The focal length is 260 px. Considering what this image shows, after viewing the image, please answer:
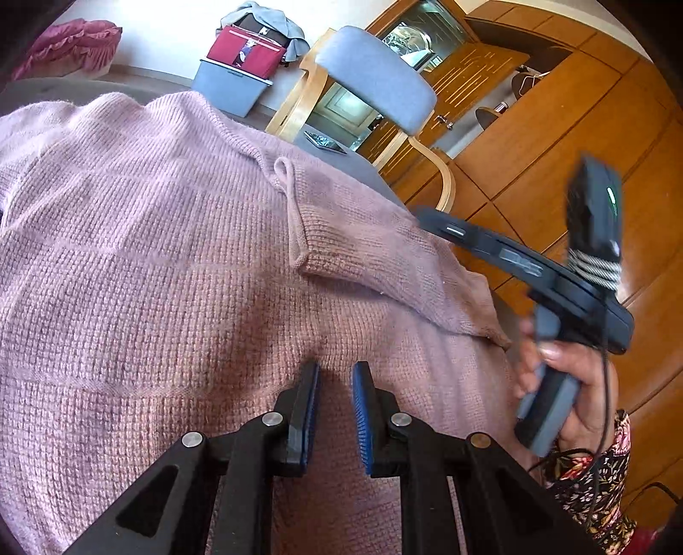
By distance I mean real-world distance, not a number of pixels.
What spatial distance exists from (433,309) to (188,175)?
0.678 ft

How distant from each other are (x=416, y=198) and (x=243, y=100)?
140.6 centimetres

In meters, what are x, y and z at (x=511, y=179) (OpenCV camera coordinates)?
(0.831, -0.564, 0.945)

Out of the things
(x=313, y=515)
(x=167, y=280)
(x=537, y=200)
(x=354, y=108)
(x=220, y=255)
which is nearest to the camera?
(x=313, y=515)

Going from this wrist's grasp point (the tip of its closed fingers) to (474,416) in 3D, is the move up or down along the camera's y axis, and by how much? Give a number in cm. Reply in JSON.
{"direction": "down", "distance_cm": 5.7}

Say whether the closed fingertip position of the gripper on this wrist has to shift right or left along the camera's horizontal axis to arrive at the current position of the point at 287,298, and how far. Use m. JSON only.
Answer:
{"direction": "left", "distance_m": 0.026}

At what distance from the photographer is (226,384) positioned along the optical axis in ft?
0.32

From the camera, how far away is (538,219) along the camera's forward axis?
841 mm

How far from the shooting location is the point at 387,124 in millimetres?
2119

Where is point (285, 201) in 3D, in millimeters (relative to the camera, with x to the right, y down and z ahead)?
(-38, -73, 187)

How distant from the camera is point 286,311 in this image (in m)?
0.13

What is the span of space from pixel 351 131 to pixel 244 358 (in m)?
3.50

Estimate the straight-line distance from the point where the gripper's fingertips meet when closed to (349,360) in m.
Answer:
0.01

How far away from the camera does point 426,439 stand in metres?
0.07

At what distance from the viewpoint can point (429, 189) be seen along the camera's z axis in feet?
4.45

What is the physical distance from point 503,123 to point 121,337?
5.379 ft

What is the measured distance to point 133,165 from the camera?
0.11 metres

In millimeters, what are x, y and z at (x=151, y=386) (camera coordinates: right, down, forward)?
(-70, 34, 77)

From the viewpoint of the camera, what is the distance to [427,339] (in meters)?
0.19

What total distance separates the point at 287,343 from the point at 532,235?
1.17m

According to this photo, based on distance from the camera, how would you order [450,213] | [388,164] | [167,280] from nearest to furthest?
[167,280]
[450,213]
[388,164]

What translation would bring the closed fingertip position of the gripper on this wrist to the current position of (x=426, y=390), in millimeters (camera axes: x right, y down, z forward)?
(58, 25, 23)

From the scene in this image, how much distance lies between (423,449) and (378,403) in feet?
0.09

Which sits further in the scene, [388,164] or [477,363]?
[388,164]

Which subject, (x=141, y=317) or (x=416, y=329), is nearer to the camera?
(x=141, y=317)

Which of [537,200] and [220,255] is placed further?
[537,200]

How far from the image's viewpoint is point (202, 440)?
0.210 feet
